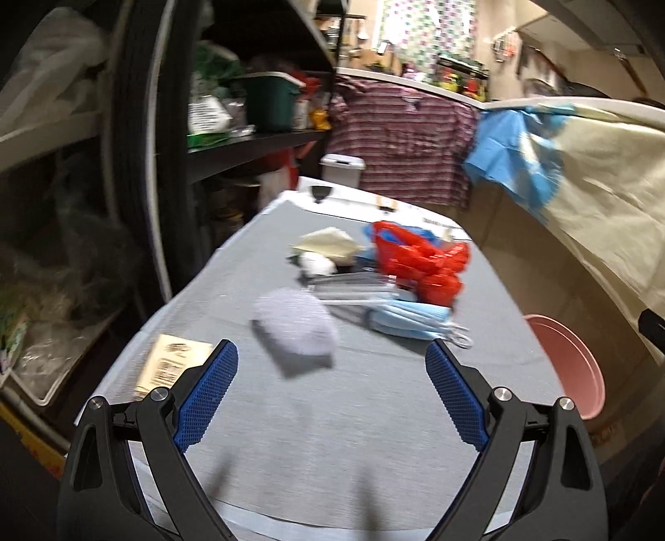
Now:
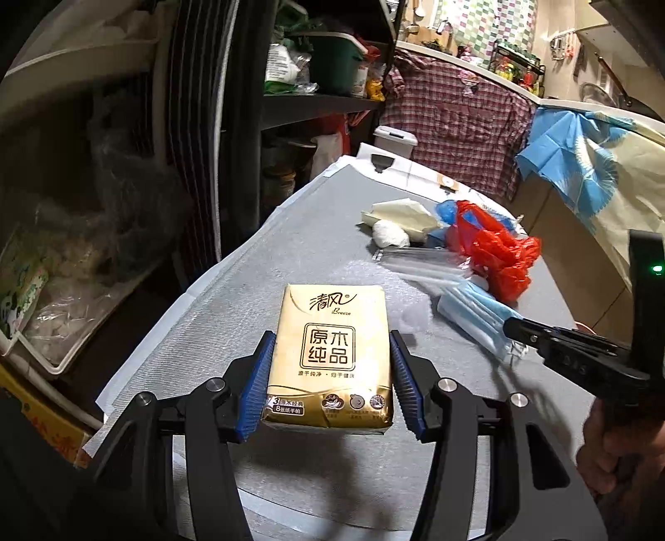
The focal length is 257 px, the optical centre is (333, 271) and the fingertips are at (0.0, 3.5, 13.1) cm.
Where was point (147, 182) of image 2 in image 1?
[104, 238]
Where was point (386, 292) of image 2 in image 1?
[311, 318]
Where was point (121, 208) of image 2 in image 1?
[85, 262]
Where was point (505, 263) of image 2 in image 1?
[426, 273]
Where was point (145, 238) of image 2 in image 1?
[106, 287]
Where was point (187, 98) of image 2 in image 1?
[128, 160]
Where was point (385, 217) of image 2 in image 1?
[311, 247]
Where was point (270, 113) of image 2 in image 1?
[198, 167]
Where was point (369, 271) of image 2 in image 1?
[295, 301]
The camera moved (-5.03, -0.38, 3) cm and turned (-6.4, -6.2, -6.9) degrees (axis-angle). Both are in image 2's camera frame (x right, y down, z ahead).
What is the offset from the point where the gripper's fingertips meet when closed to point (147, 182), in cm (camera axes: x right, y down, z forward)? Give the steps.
Same point in image 1: (104, 238)
Lens distortion: too large to triangulate
Depth ≈ 20.0 cm
Right of the camera ≈ -19.0 cm
Down from the camera ≈ -9.0 cm
From the fingertips = (right, down, depth) - fingertips = (-19.0, -9.0, 20.0) - (0.0, 3.5, 13.1) = (-19.0, -12.5, 6.9) cm
Is that point where the fingertips would close? no
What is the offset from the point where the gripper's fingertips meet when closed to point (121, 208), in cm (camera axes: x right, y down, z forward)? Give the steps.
Same point in image 1: (85, 262)
Lens distortion: too large to triangulate
Depth ≈ 18.1 cm
Right of the camera ≈ -20.6 cm
Down from the camera ≈ -6.1 cm
From the fingertips = (right, down, depth) - fingertips = (-20.6, -6.1, 18.1) - (0.0, 3.5, 13.1) = (-20.6, -9.6, 5.0) cm
Is that point where the fingertips would close? no
